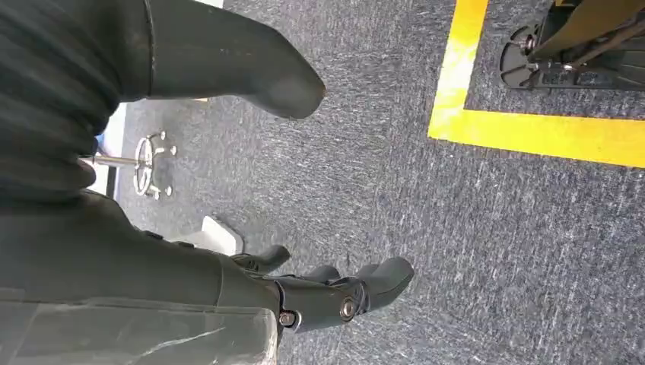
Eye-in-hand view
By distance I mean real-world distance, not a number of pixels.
As the crow flies, point column 535, row 181 to point column 512, row 88 is 16cm.
As the crow flies, point column 468, row 331 to point column 361, row 77 is 58cm.
As the crow flies, point column 617, row 70 to point column 307, row 124 is 65cm.
Looking through the camera, point column 468, row 331 is about 59cm away.
Between point column 361, row 77 and point column 595, row 192, the one that lies farther from the camera is point column 361, row 77.
Measured from the camera, point column 617, row 70 is 43cm away.
